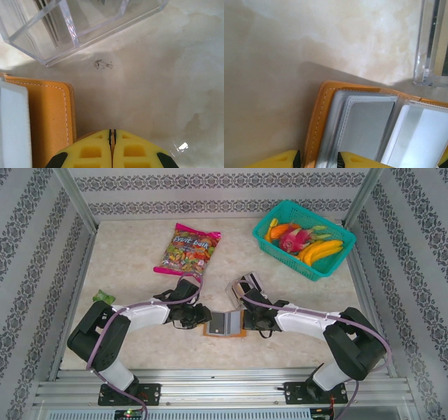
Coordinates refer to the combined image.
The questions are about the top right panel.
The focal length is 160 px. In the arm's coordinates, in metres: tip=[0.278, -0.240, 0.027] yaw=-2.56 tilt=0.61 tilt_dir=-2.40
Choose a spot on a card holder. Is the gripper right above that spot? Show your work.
Card holder: pixel (317, 119)
Where the gripper would land: (319, 158)
Gap right in the image ≈ 0.000 m
Gap up in the image ≈ 0.024 m
Image right, in the arm's axes = (cos(yaw), sin(yaw)) = (cos(-2.56), sin(-2.56)) = (-0.836, -0.549)
Image up, in the arm's axes = (-sin(yaw), cos(yaw)) = (0.549, -0.836)
Move = gap right × image right + gap up × image up = 0.000 × (-0.836, -0.549) + 0.024 × (0.549, -0.836) = (0.013, -0.020) m
Target = tip + move = (0.278, -0.240) + (0.013, -0.020) = (0.291, -0.260) m
Length of the move = √(0.013² + (-0.020)²) = 0.024 m
Lined up (within 0.02 m)? 0.024 ≥ 0.02, so no
